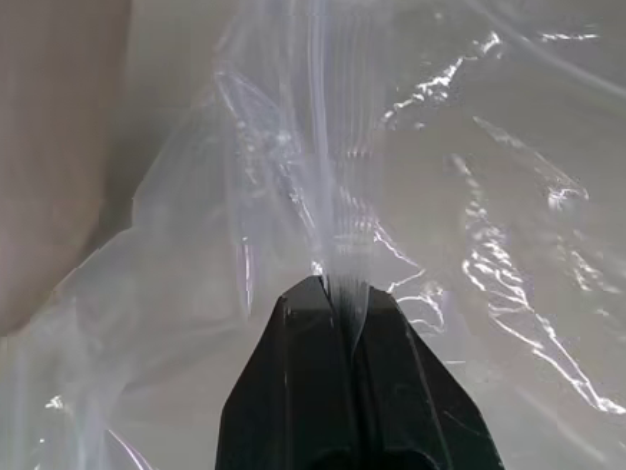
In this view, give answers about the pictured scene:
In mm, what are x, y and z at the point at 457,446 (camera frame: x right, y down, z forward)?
(16, 23, 62)

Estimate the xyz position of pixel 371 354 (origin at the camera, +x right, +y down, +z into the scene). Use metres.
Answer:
(0.007, 0.015, 0.073)

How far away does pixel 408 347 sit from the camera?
0.244 feet

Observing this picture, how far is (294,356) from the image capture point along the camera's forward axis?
0.234ft

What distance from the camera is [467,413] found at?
0.066 m

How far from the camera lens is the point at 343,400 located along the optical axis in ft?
0.215

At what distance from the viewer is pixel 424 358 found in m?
0.073

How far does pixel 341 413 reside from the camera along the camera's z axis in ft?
0.209

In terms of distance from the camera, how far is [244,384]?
6.9 cm

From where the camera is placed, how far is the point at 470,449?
6.2 cm

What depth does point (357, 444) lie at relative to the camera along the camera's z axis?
62mm
